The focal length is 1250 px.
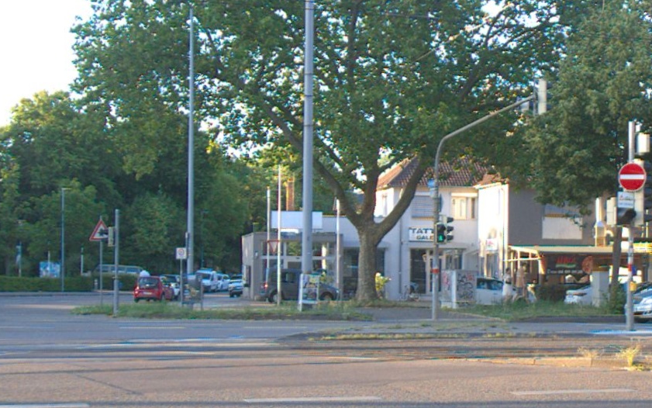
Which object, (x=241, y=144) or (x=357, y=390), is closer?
(x=357, y=390)

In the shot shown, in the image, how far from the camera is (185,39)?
150 ft

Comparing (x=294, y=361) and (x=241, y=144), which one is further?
(x=241, y=144)

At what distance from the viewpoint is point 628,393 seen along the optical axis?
11.9m

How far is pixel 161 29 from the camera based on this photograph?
4405cm

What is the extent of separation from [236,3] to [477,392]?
33.5 m

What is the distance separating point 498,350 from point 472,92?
37.7 metres

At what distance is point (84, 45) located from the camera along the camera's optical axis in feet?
156

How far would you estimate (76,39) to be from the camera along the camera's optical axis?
159 ft

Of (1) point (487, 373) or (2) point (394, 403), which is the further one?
(1) point (487, 373)

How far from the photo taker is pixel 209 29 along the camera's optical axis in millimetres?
48530

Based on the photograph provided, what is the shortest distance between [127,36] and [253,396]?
33.8 meters

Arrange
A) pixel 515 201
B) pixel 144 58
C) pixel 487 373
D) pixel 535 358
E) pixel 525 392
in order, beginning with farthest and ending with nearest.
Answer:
pixel 515 201 > pixel 144 58 > pixel 535 358 > pixel 487 373 > pixel 525 392

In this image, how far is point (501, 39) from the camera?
5432 cm

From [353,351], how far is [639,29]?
26782 mm

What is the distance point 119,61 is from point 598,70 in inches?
642

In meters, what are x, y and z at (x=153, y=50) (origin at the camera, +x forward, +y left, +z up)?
(46.00, 6.19, 5.23)

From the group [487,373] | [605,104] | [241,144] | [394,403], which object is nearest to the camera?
[394,403]

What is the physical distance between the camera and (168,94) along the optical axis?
1979 inches

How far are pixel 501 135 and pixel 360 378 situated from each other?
34427 millimetres

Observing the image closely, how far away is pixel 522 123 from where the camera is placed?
4662 centimetres

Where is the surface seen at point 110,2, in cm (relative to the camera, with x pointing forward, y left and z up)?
(4807, 806, 717)

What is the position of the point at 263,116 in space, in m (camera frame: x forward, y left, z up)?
(54.06, 2.62, 3.53)
